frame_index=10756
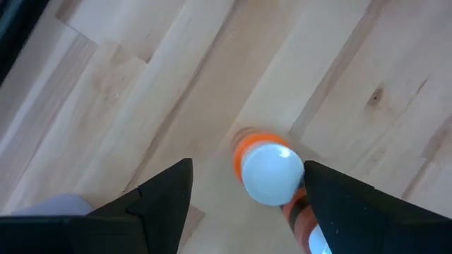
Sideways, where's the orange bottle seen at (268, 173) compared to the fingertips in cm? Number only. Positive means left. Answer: -0.7
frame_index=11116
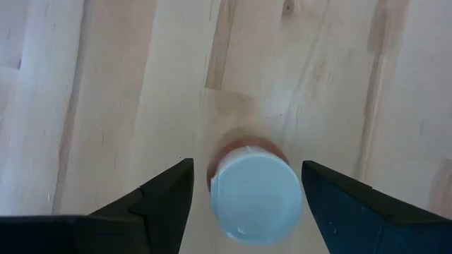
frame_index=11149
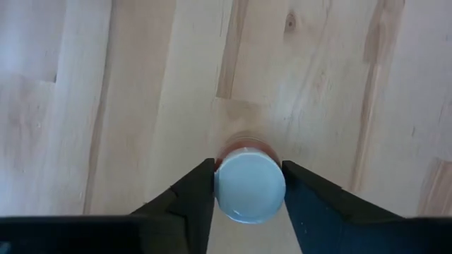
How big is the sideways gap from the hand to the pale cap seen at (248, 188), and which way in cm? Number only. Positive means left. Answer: 0.2
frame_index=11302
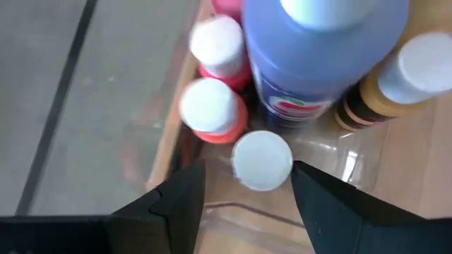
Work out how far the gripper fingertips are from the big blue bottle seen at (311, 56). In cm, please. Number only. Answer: 5.9
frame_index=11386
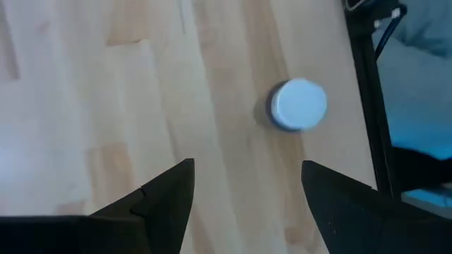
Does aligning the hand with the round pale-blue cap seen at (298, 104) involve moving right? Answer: yes
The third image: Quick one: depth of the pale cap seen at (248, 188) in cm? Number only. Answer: 8.7
